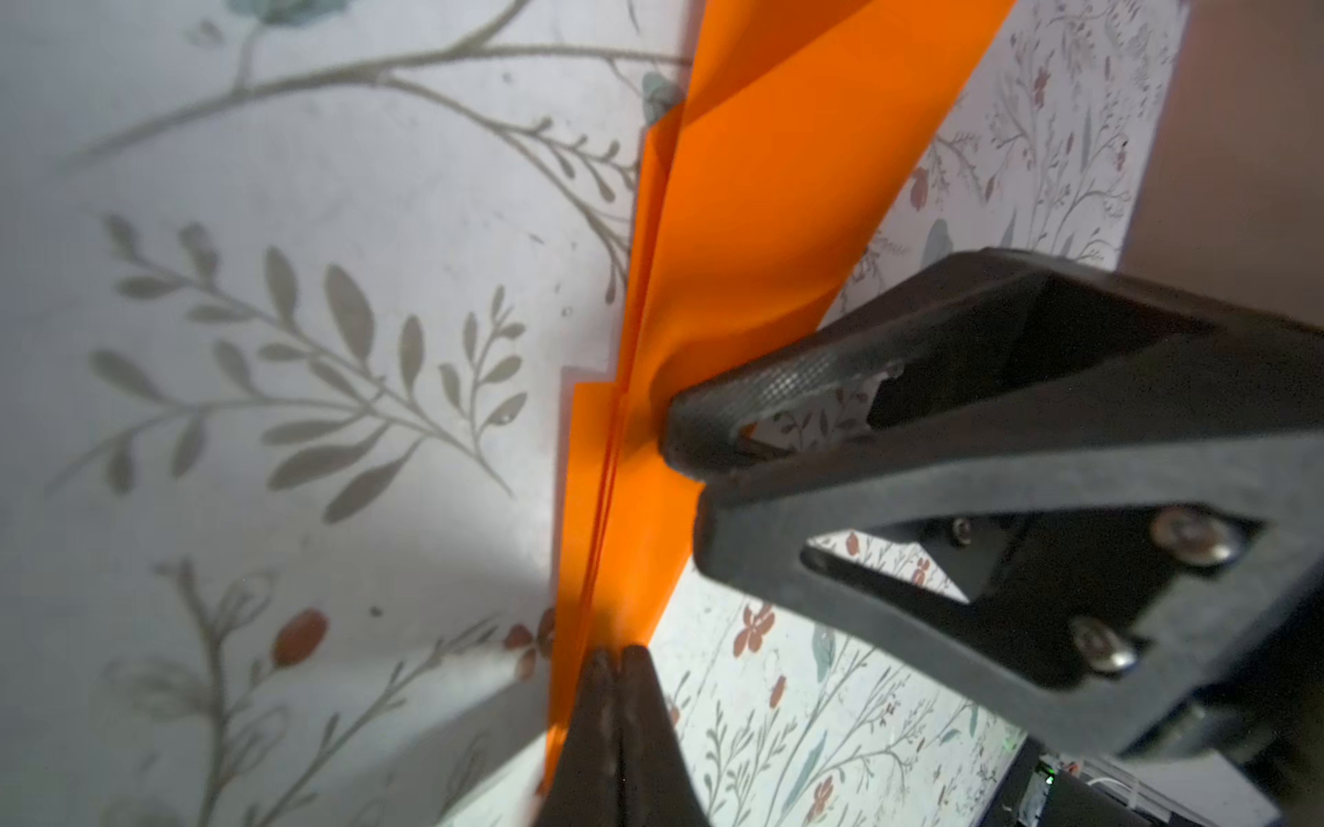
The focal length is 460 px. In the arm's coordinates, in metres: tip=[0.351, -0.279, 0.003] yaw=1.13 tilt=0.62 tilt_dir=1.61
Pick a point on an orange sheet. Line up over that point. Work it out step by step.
Orange sheet: at (825, 84)
Going straight down, the gripper lands at: (605, 659)
Offset right in the image ≈ 0.051 m
Offset up in the image ≈ 0.112 m
Image right, in the arm's axes = (cos(yaw), sin(yaw)) = (cos(1.13), sin(1.13)) = (0.427, 0.904)
Image up, in the arm's axes = (-sin(yaw), cos(yaw)) = (-0.904, 0.427)
Move = offset right · image right + offset up · image up = 0.051 · (0.427, 0.904) + 0.112 · (-0.904, 0.427) = (-0.079, 0.094) m
Goal = tip + move = (0.351, -0.279) + (-0.079, 0.094) = (0.272, -0.185) m
Distance to move = √((-0.079)² + 0.094²) = 0.123 m
Lined up already (within 0.02 m)? 0.123 ≥ 0.02, so no
